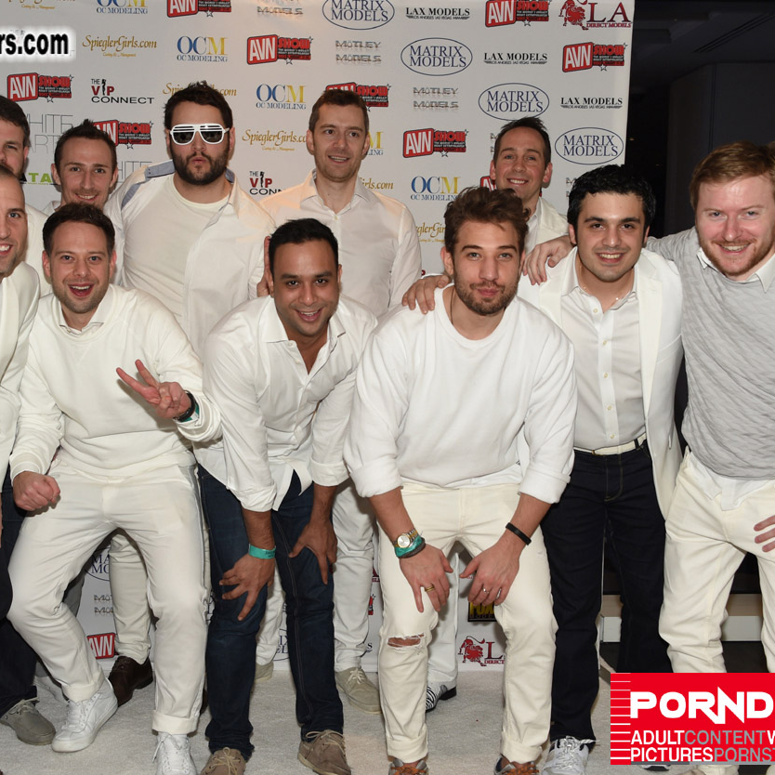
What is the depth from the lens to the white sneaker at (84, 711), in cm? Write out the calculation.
Opposite edges: (108, 681), (55, 751)
Physical size across the line of sight ≈ 24.5 cm
Size in pixels = sqrt((108 - 55)^2 + (751 - 681)^2) = 88 px
Focal length ≈ 1130 px
Distance from the camera = focal length * physical size / size in pixels = 1130 * 24.5 / 88 = 314.6 cm
